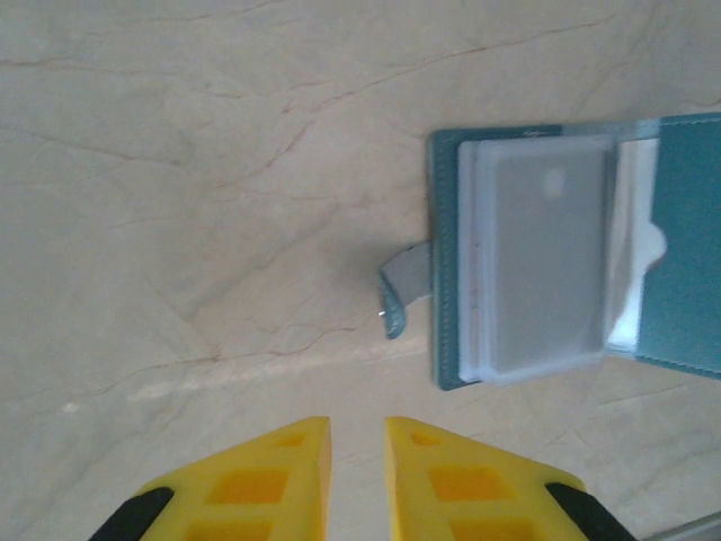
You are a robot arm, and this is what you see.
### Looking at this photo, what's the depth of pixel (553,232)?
0.175 meters.

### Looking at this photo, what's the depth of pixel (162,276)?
0.146 meters.

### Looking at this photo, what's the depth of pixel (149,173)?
0.138 meters.

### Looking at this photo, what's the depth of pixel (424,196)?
0.167 meters.

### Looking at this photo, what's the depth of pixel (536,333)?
0.183 meters.

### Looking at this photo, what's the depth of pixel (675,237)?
0.177 meters.

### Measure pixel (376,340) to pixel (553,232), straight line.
0.082 meters.

